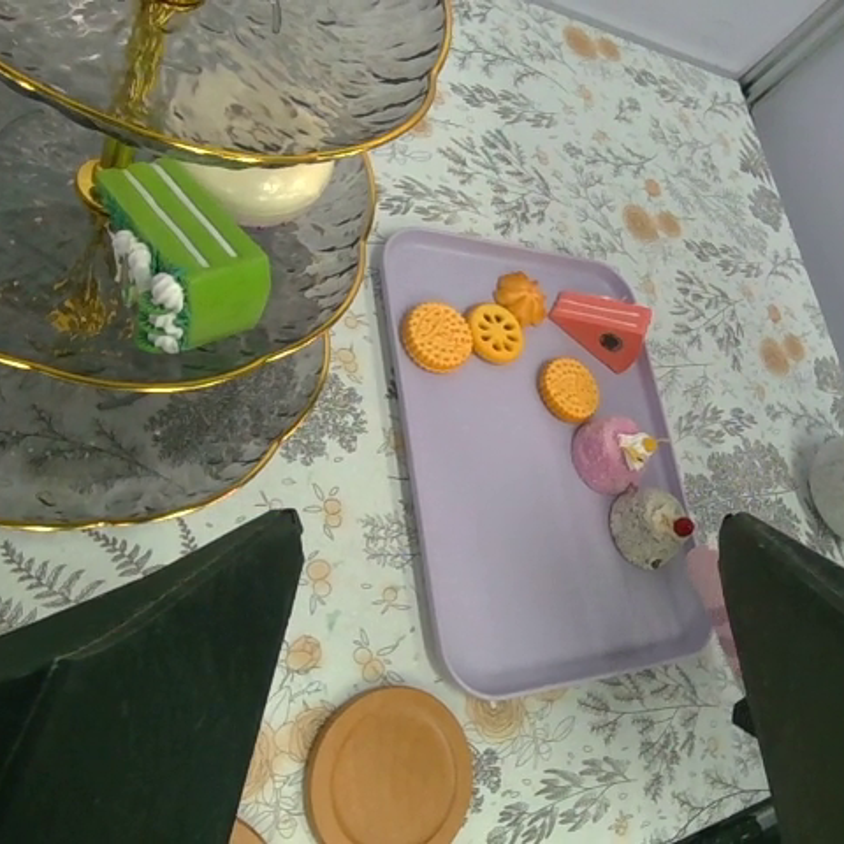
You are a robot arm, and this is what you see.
Treating the image as a 2D array with row 0 at the bottom, is the green cake in a lower-numbered row than the pink cupcake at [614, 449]?
no
Gust hitting the pink cupcake on its outward-facing side: would it move left or right in the photo?
left
If every pixel's y were replaced by height minus y, which side would the green cake land on, right or left?
left
Hooking the pink cupcake and towing it leftward across the picture would take it which way, away from the centre or toward the centre?
toward the centre
If a scanner read this picture from top to bottom, which of the green cake or the pink cupcake would get scanned last?
the pink cupcake
If this photo were cut into a left photo and a right photo, which one, right or left, would the green cake mostly be missing from?
right
